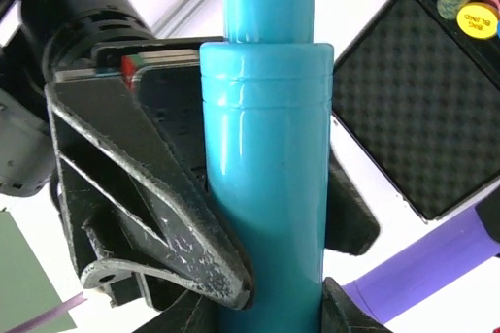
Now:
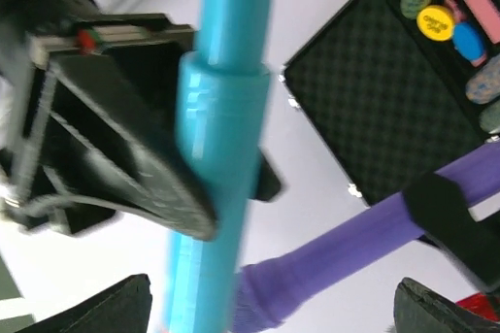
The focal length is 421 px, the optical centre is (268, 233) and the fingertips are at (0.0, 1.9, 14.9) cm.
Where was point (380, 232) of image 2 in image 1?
[454, 252]
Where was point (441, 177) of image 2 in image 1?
out of view
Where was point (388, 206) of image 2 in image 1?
[461, 222]
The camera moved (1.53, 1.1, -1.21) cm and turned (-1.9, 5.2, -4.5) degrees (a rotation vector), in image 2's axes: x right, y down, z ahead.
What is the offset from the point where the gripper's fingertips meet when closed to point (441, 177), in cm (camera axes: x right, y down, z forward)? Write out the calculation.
Match in image 1: out of view, so can't triangulate
Estimated depth ≈ 25.8 cm
Right of the camera = (x - centre x) · depth / focal length = (441 - 268) · 25.8 / 421 = 10.6 cm
Down from the camera = (y - centre y) · depth / focal length = (177 - 233) · 25.8 / 421 = -3.4 cm
From the fingertips = (right, down, depth) - fingertips = (10.6, -3.4, 25.8) - (0.0, 1.9, 14.9) = (10.6, -5.3, 10.9) cm
If I closed now, would that point be between the fingertips? no
